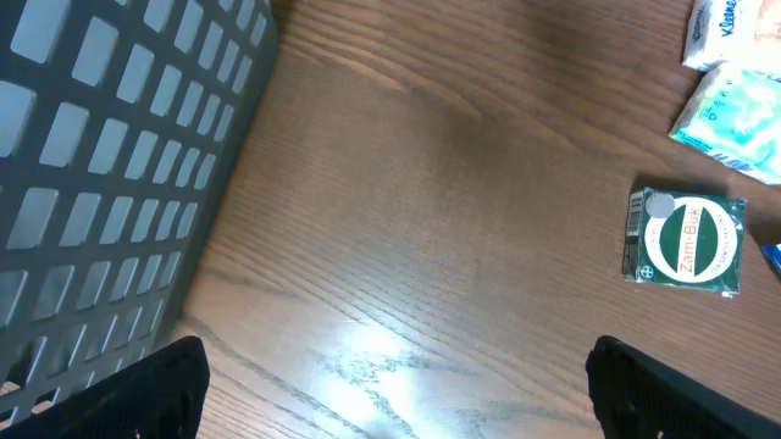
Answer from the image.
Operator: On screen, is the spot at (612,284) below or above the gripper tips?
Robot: Above.
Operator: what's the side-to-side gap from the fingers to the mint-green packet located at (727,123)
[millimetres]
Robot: 216 millimetres right.
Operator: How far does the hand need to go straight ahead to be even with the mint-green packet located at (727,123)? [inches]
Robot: 7 inches.
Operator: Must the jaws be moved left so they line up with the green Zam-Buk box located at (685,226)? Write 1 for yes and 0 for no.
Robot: 0
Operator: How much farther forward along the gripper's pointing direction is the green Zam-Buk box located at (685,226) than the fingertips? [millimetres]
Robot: 158 millimetres.
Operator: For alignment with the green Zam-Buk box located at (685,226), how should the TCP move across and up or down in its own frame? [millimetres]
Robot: 191 millimetres right and 44 millimetres down.
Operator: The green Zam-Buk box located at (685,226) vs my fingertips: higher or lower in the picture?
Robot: Higher.
